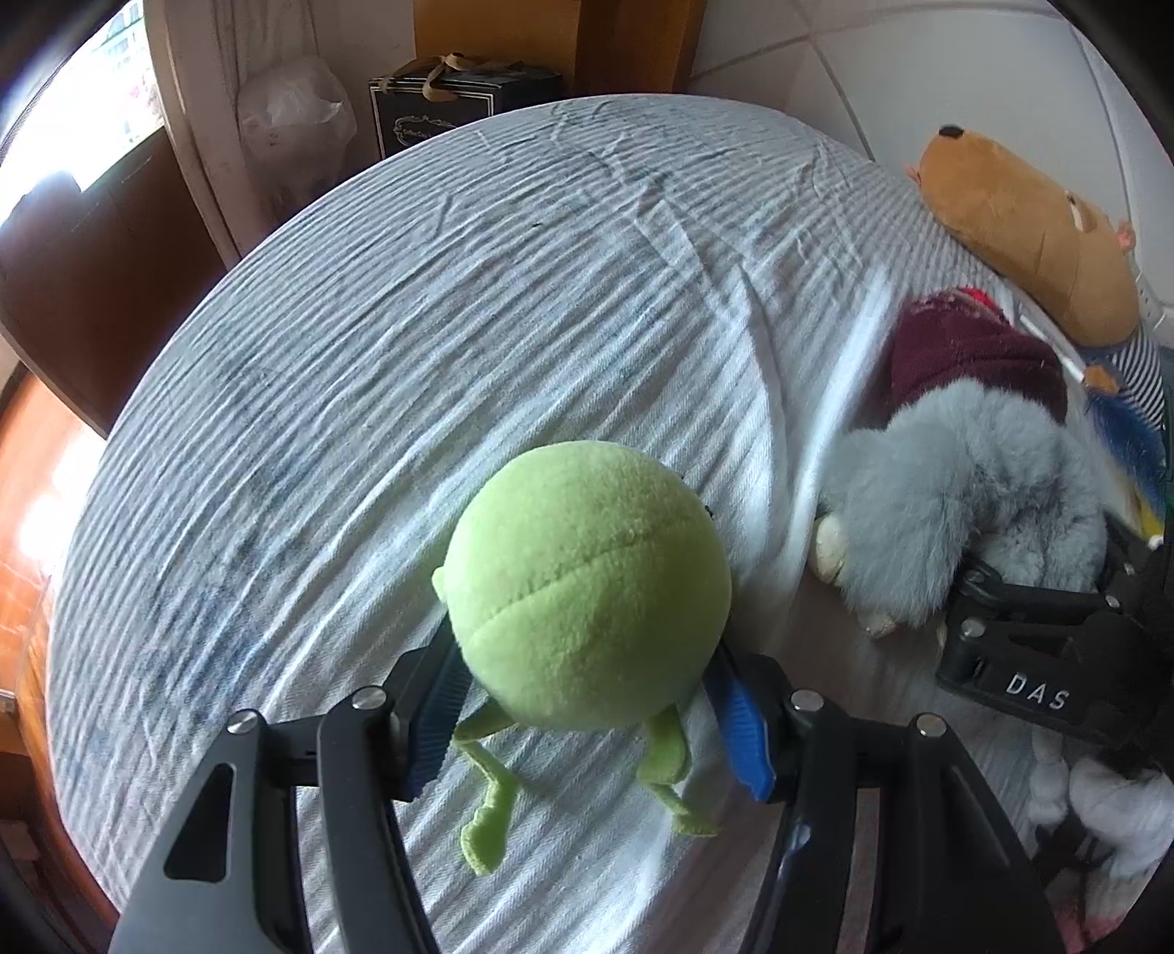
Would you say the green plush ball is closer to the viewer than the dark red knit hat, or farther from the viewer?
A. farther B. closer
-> B
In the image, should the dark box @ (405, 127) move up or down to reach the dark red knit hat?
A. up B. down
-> B
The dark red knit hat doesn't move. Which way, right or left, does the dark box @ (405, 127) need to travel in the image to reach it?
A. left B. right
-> B
